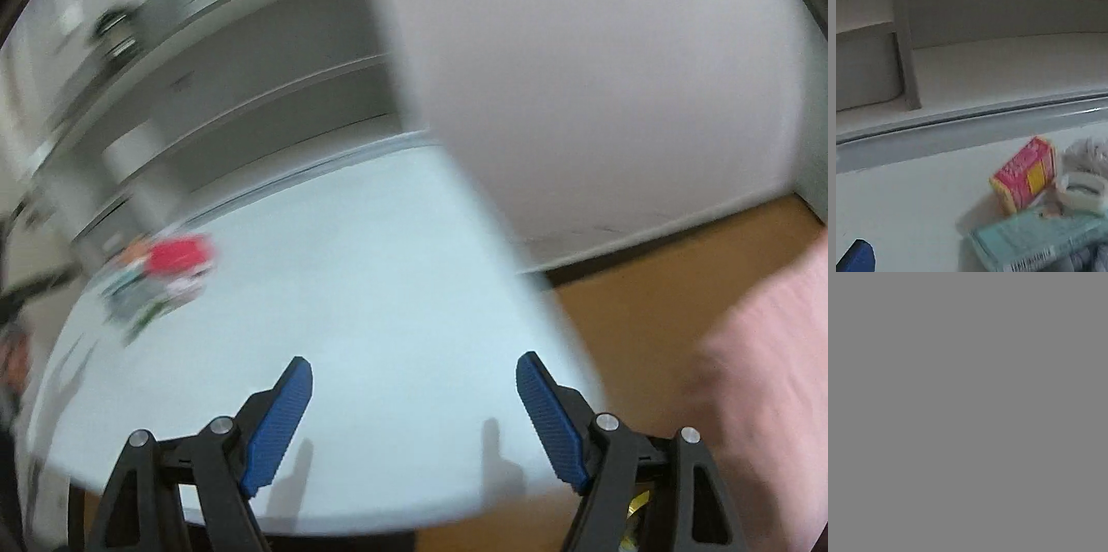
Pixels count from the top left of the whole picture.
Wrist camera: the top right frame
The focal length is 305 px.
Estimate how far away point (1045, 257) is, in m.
0.171
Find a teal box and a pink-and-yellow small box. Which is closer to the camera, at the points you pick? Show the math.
Teal box: pixel (1042, 245), depth ≈ 17.6 cm
Pink-and-yellow small box: pixel (1025, 173), depth ≈ 20.3 cm
Depths: 17.6 < 20.3
Answer: teal box
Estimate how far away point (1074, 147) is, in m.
0.250
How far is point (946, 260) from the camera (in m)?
0.206
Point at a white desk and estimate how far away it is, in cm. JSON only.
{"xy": [839, 213], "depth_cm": 22.9}
